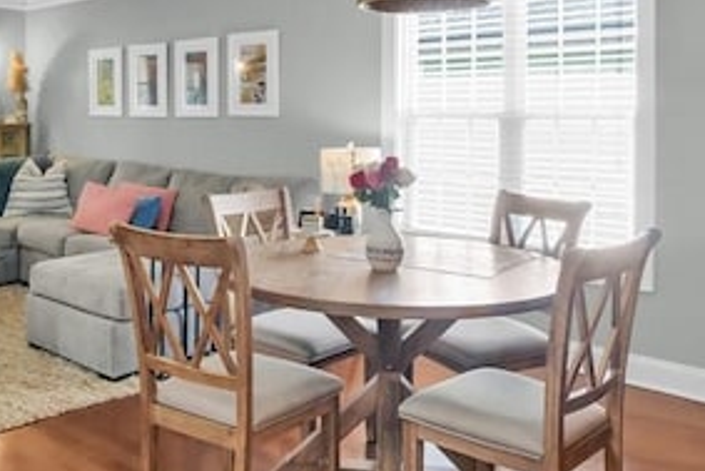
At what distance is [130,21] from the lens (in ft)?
21.2

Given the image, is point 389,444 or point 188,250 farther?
point 389,444

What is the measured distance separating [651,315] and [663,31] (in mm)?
1342

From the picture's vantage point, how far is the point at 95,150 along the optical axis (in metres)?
6.96

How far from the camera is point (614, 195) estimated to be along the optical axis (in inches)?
162

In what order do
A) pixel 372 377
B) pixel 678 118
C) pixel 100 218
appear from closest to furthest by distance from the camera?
1. pixel 372 377
2. pixel 678 118
3. pixel 100 218

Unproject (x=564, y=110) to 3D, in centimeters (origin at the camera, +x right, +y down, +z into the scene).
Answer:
(107, -65, 421)

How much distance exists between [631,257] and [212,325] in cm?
115

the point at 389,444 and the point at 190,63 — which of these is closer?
the point at 389,444

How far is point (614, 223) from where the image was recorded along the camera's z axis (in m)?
4.12

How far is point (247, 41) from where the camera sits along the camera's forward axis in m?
5.52

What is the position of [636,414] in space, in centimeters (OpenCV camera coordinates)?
(122, 76, 377)

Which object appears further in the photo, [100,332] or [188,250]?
[100,332]

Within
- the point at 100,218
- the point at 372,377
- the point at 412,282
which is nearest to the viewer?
the point at 412,282

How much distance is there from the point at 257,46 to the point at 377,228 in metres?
3.09

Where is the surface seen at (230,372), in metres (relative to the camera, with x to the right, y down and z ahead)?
(-0.35, 0.38, 2.29)

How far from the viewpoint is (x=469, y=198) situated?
15.2 feet

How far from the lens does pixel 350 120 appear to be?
506 centimetres

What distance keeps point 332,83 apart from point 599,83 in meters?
1.71

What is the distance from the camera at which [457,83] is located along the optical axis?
457 cm

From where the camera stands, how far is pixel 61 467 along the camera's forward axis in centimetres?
301

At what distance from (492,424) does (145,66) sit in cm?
497

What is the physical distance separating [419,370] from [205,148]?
8.72ft
